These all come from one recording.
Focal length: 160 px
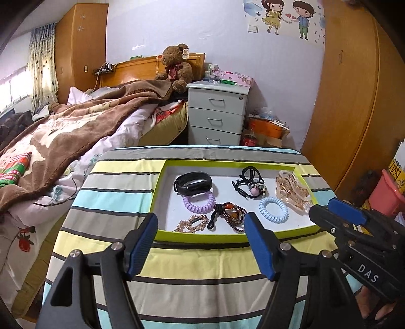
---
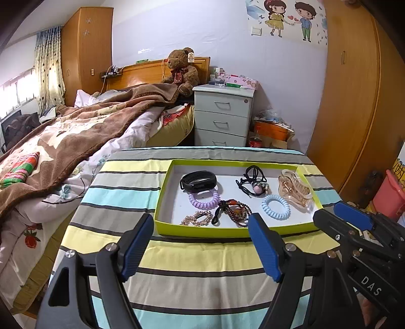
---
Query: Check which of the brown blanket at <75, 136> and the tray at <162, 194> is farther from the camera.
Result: The brown blanket
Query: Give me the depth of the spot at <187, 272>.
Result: 168 mm
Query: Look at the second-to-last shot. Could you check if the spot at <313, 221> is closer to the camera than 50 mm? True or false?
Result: False
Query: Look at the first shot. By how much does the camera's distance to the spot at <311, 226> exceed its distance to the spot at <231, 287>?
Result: 31 mm
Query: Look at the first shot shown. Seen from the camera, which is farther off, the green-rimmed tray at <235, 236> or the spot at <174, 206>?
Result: The spot at <174, 206>
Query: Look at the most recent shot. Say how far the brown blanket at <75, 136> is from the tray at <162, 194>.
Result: 661 mm
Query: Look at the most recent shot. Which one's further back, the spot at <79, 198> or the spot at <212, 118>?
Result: The spot at <212, 118>
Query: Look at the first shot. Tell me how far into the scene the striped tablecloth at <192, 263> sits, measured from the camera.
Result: 176 mm
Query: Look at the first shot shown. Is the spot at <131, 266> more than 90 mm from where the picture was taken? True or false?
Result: False
